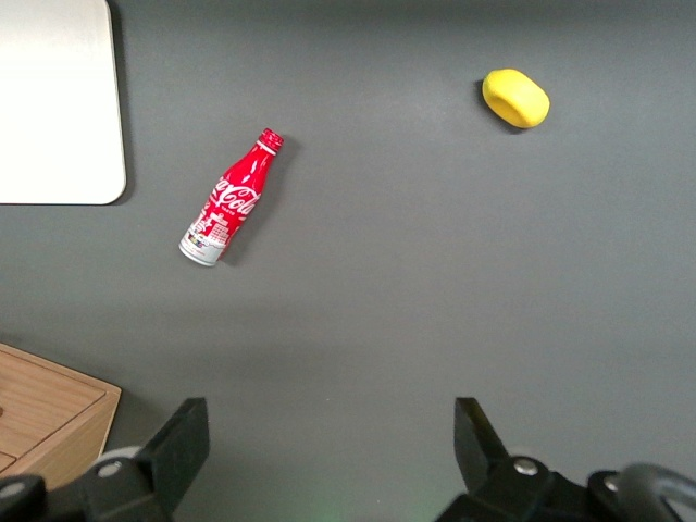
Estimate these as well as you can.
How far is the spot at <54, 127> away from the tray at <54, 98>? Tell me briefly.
Roughly 3.7 cm in a straight line.
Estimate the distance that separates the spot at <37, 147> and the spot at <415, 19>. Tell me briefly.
Estimated: 51.7 cm.
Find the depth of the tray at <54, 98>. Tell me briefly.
About 53.6 cm.
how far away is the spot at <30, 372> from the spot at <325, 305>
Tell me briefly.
Best guess: 41.8 cm.
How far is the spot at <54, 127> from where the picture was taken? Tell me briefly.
Around 54.3 cm.
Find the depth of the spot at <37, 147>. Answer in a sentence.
I'd say 54.8 cm.
